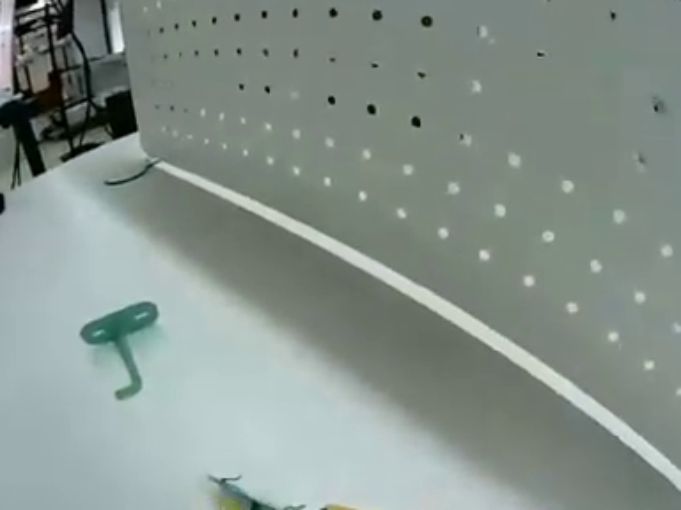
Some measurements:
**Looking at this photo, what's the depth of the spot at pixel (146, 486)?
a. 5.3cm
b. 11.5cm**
b. 11.5cm

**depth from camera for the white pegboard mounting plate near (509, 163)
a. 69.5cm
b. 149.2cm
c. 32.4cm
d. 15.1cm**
d. 15.1cm

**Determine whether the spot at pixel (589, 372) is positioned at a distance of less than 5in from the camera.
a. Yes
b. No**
b. No

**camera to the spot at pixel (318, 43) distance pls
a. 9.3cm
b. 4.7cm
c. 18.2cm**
c. 18.2cm

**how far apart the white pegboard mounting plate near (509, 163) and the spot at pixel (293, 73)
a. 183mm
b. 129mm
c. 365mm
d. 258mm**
b. 129mm

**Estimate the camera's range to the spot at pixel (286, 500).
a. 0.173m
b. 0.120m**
b. 0.120m

